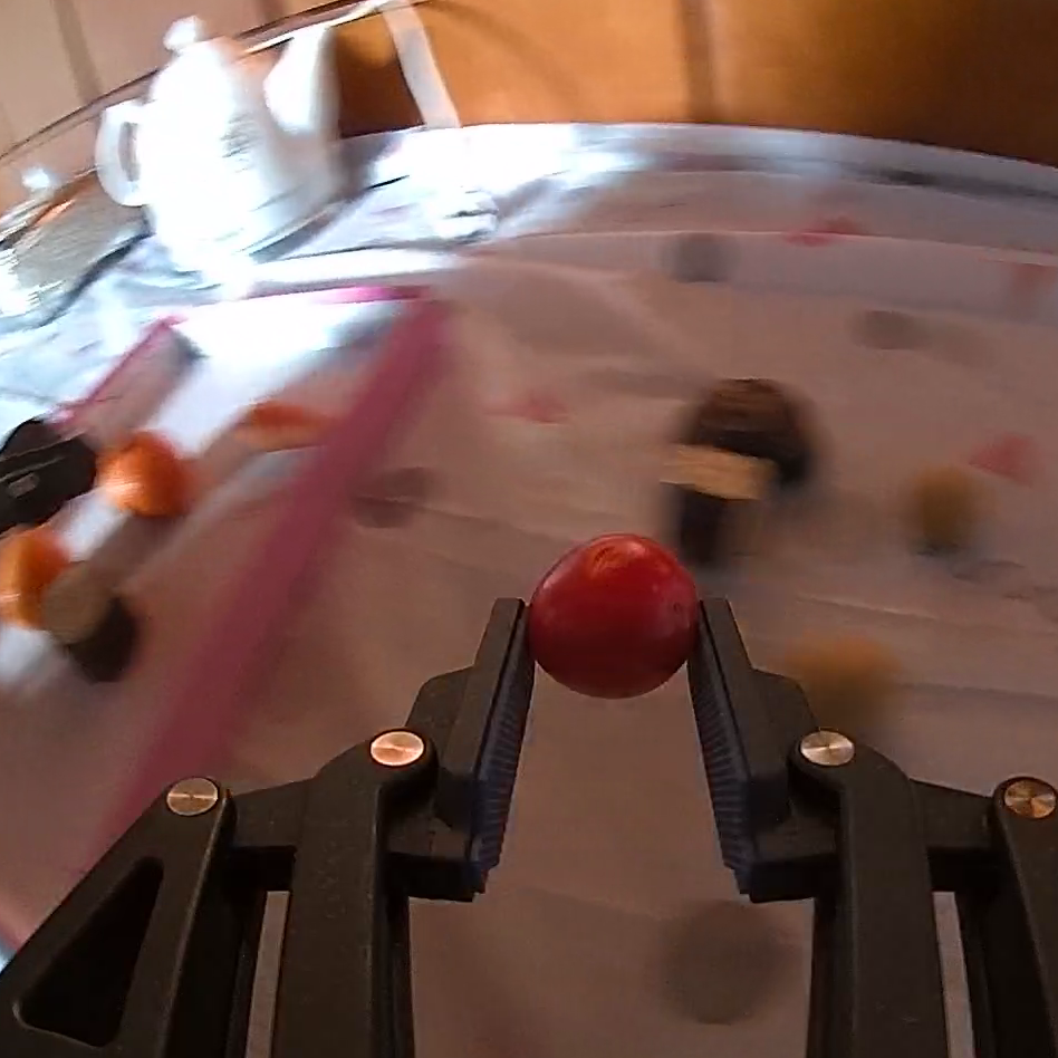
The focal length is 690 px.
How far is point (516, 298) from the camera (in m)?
0.329
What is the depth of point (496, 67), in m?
0.469
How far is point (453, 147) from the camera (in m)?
0.481
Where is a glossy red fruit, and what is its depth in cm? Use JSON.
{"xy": [614, 614], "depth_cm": 10.7}
